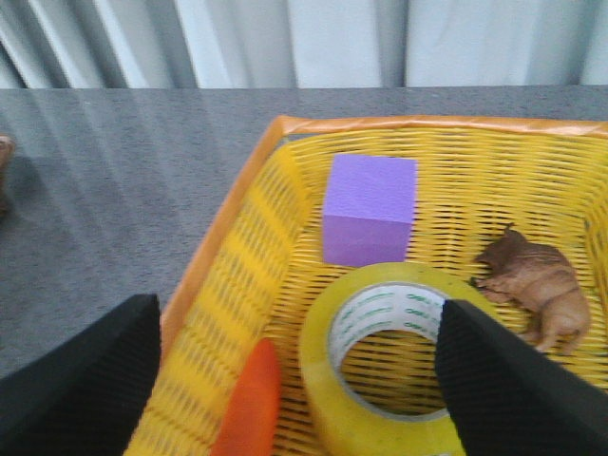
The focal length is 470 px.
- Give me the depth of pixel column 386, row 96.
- roughly 542 millimetres
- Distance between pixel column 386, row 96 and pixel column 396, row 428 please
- roughly 406 millimetres
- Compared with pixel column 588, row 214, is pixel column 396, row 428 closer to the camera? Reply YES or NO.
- YES
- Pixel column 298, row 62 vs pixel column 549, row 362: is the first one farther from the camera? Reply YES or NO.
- YES
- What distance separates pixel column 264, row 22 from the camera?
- roughly 570 millimetres
